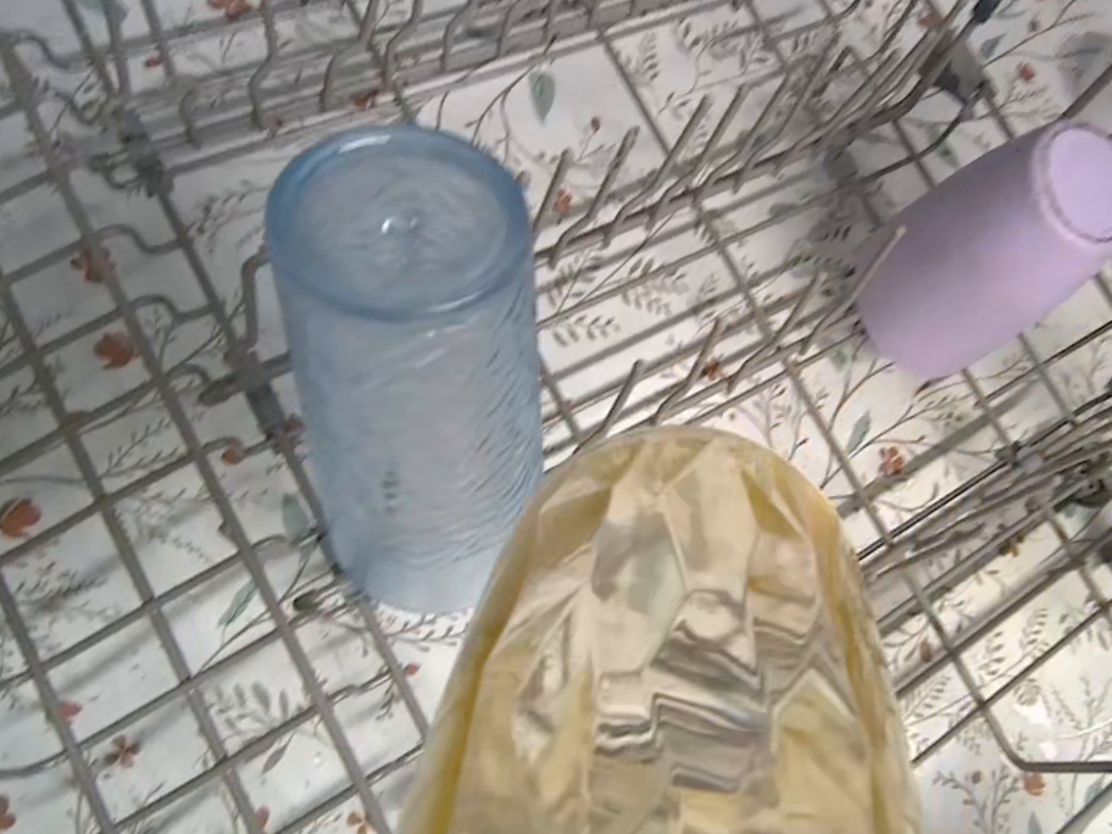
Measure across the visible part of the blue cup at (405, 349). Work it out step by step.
Real span ~ 14.9 cm
Endpoints: (392, 128), (421, 611)
Span in pixels = sqrt((421 - 392)**2 + (611 - 128)**2) = 484 px
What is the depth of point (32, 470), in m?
0.328
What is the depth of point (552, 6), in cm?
44.7
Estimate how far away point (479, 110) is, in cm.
42.7
